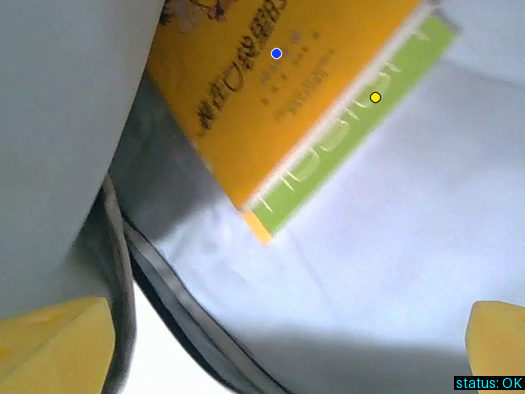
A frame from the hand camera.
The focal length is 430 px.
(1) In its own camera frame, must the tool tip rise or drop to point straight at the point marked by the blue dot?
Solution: Up, as the camera sees it.
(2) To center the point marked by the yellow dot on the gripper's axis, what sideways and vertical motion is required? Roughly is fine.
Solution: Move 39 millimeters right and 9 millimeters up.
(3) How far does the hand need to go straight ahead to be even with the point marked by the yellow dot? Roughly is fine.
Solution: 124 millimeters or so.
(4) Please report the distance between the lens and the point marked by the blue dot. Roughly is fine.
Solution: About 217 millimeters from the camera.
